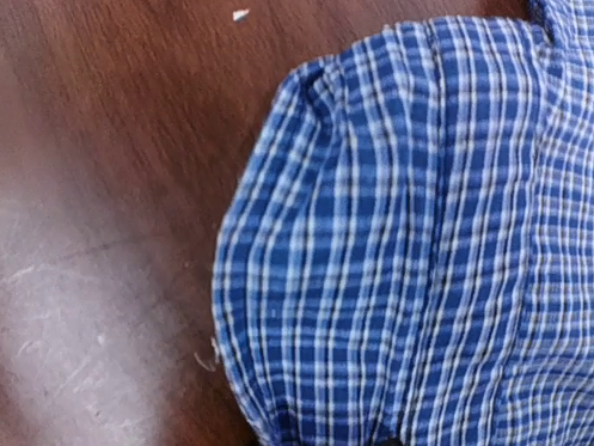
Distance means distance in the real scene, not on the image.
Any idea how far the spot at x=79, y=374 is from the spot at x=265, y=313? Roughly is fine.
I get 2 in.
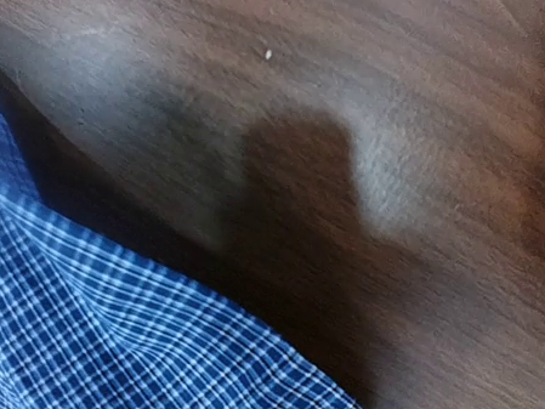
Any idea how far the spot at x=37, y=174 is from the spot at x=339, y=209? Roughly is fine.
I get 4 in.
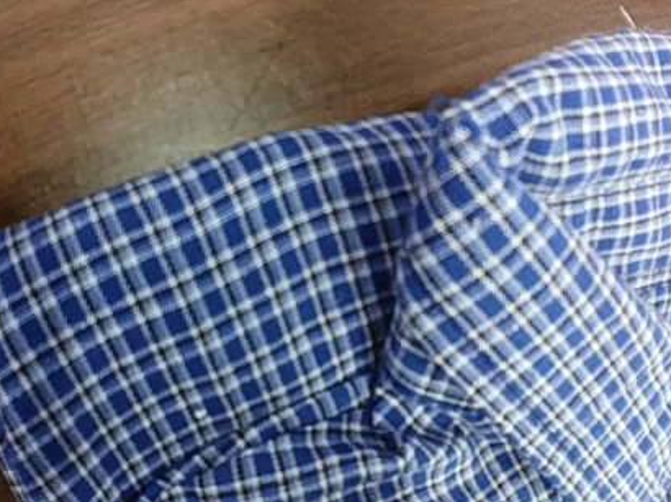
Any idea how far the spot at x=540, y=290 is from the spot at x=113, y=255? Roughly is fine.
I get 3 in.
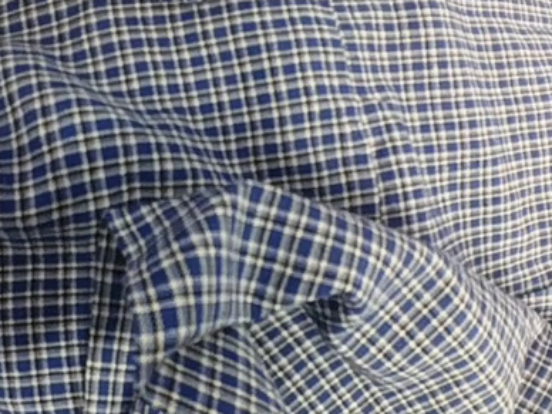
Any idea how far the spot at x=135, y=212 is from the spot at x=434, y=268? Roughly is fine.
I get 4 in.
